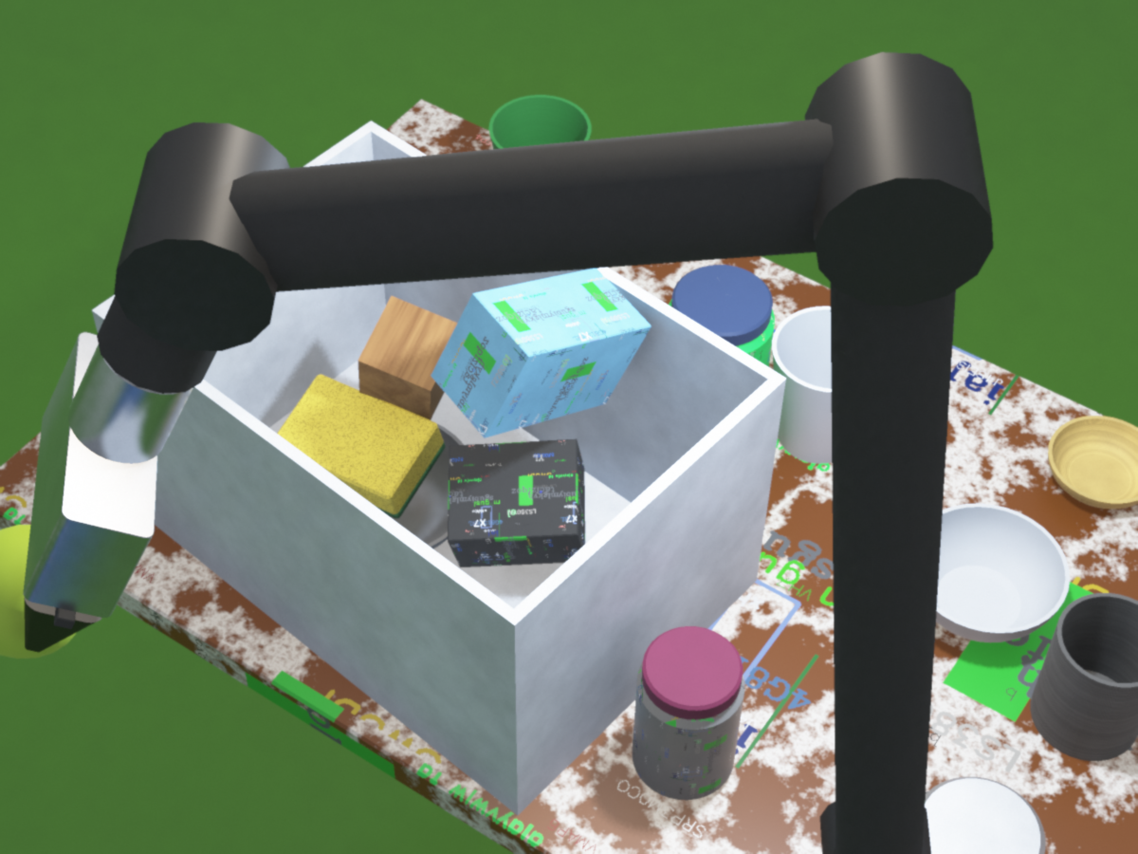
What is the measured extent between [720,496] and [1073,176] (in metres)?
1.680

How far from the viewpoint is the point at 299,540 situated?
4.130ft

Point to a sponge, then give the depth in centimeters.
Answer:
(364,442), 138.6 centimeters

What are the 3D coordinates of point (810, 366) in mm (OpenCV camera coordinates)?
(187, -47, 1490)

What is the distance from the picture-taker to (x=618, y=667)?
1.279 metres

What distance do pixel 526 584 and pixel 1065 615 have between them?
381mm

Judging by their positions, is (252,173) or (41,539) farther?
(41,539)

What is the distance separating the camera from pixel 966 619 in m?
1.381

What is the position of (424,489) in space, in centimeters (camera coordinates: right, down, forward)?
(-10.9, 4.7, 145.0)

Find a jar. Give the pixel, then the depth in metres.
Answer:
[688, 713], 1.204 metres

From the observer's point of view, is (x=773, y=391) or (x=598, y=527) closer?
(x=773, y=391)

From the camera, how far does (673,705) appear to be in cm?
120.3

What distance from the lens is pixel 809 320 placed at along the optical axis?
145.8 centimetres

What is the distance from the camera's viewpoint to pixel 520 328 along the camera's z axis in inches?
47.82

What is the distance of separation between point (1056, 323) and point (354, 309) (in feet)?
4.436

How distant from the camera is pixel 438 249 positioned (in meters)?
0.758

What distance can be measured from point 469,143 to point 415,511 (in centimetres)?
42.7

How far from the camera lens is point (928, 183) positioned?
2.241 ft

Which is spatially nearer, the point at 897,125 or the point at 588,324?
the point at 897,125
